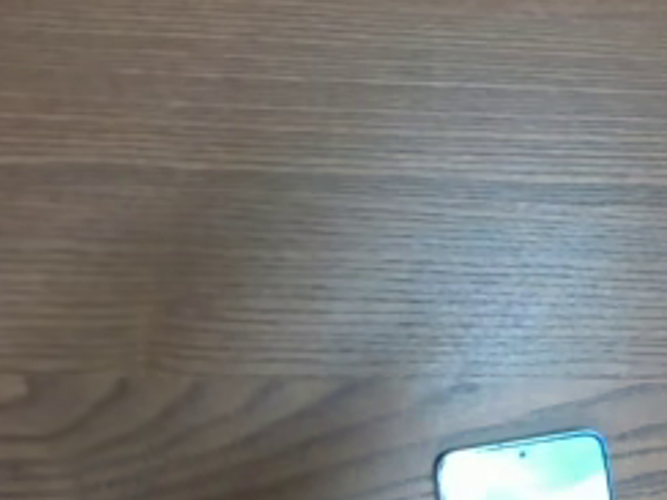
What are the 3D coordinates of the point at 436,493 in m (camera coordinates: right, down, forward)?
(0.045, 0.106, 0.383)

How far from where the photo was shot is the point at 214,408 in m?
0.39

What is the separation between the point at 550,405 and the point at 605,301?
0.05 meters

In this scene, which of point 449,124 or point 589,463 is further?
point 449,124

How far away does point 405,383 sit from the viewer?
0.39m

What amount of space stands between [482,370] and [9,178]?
0.713ft

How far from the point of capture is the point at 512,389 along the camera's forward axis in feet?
1.28

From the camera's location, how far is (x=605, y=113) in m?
0.41

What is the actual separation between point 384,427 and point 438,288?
0.215 ft

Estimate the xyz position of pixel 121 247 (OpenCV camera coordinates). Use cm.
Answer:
(-8.8, -0.1, 39.9)

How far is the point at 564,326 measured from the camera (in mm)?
394

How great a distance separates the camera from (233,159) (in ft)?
1.32

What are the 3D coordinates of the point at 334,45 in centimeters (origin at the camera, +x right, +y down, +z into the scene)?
(0.2, -9.3, 41.1)

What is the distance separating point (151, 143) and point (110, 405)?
0.11m

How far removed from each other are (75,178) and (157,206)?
36 mm

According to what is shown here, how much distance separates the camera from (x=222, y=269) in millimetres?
398

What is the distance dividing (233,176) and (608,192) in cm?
17.0

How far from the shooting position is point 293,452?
38.7cm

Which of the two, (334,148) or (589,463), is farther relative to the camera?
(334,148)

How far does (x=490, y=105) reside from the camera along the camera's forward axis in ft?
1.34
